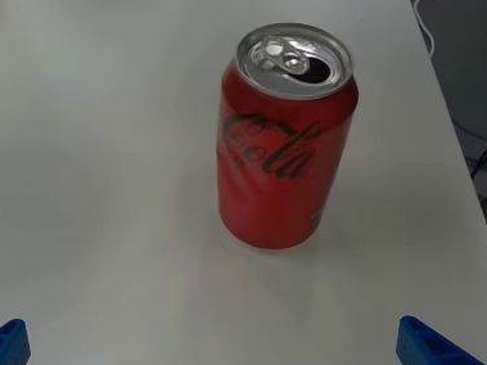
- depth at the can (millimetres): 230
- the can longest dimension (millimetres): 130
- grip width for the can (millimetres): 63
